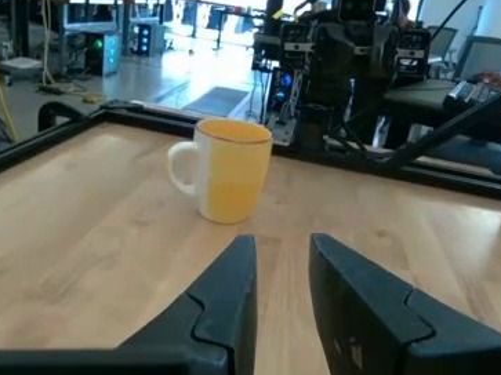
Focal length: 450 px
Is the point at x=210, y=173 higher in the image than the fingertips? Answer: Yes.
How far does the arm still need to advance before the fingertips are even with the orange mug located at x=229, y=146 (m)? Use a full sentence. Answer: The gripper's remaining advance to be level with the orange mug located at x=229, y=146 is 0.344 meters.
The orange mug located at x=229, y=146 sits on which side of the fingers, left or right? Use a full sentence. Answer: Measured against the claw, the orange mug located at x=229, y=146 lies left.
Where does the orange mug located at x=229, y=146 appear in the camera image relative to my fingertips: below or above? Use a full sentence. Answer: In the camera image, the orange mug located at x=229, y=146 is above the fingertips.
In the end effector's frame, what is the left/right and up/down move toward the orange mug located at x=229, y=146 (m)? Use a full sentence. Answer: The in-plane displacement from the gripper axis to the orange mug located at x=229, y=146 amounts to 0.021 meters left and 0.079 meters down.
